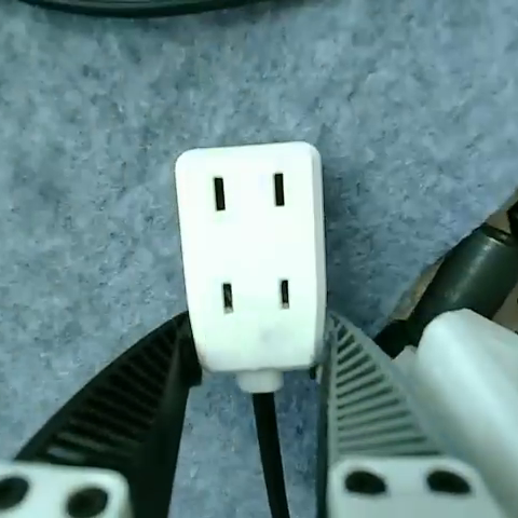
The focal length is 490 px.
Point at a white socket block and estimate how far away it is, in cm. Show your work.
Pixel: (249, 236)
Edge pixels: (246, 146), (263, 393)
Apparent span = sqrt((263 - 246)^2 + (393 - 146)^2) = 248 px
Real span ≈ 6.2 cm
Depth = focal length * real span / apparent span = 490 * 6.2 / 248 = 12.2 cm
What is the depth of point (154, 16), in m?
0.12
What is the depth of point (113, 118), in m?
0.13
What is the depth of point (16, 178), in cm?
13.7
